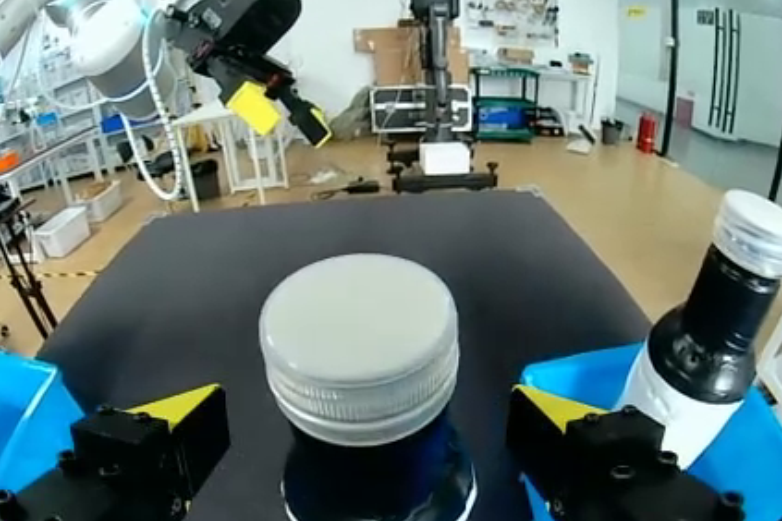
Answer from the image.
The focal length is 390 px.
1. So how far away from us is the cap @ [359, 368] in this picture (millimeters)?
63
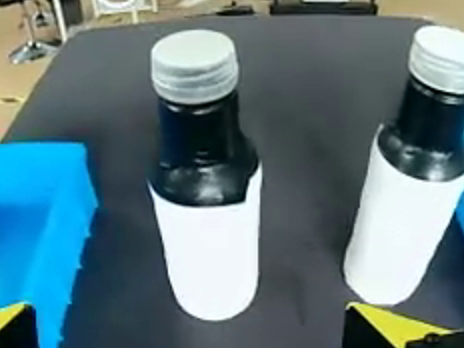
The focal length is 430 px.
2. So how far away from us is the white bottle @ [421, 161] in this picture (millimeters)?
208
